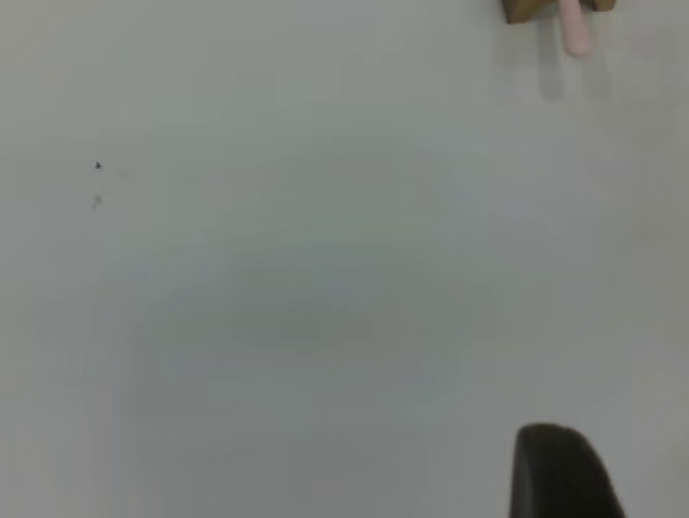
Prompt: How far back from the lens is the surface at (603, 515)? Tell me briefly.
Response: Looking through the camera, the surface at (603, 515) is about 0.101 meters away.

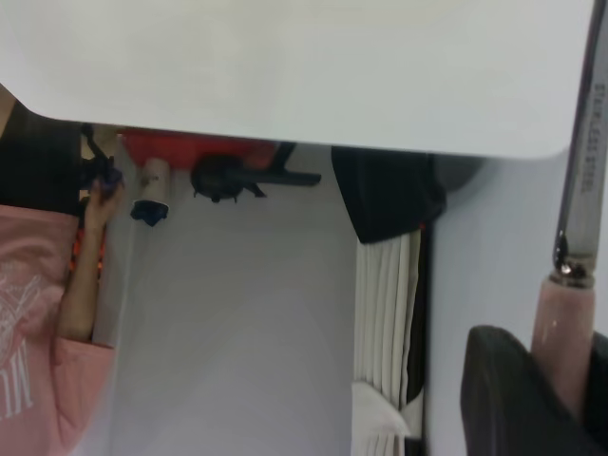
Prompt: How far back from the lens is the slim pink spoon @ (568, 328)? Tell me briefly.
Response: Looking through the camera, the slim pink spoon @ (568, 328) is about 0.110 meters away.

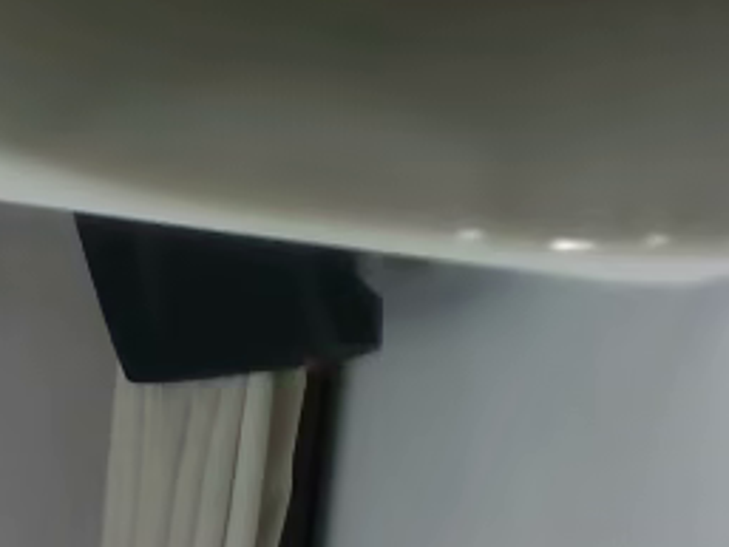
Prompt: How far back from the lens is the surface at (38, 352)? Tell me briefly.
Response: Looking through the camera, the surface at (38, 352) is about 1.483 meters away.

